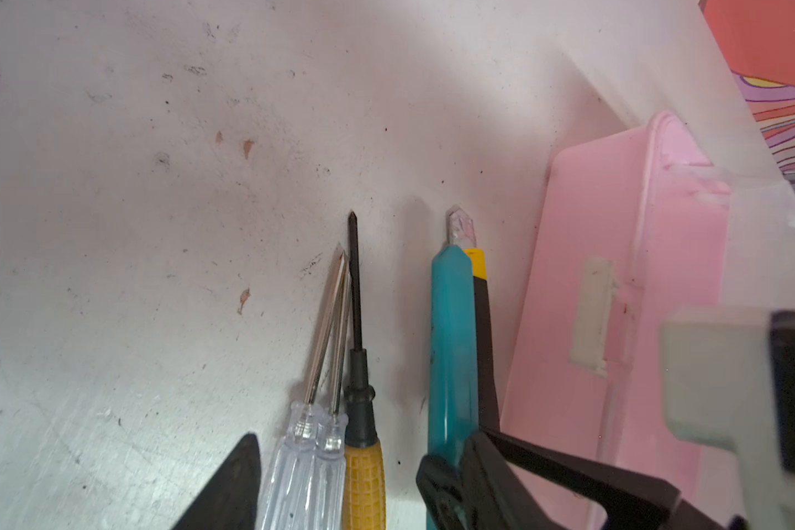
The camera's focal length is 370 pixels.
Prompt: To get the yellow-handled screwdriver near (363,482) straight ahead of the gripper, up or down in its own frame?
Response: Down.

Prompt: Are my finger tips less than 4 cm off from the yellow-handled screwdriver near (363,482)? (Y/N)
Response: N.

